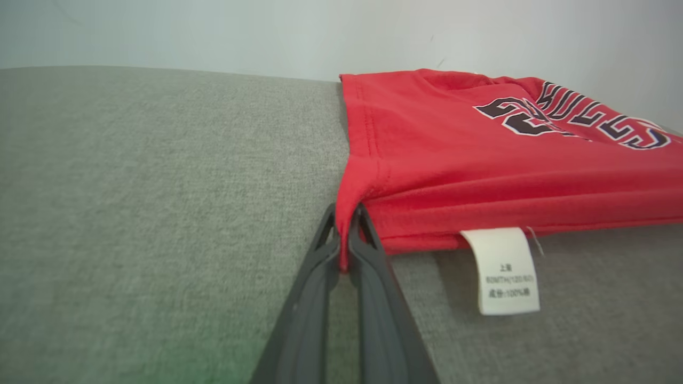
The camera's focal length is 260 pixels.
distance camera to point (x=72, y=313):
3.2 inches
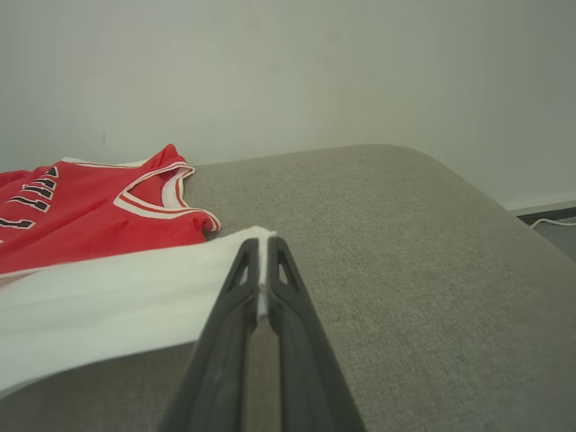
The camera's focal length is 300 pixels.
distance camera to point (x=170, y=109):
17.5 inches
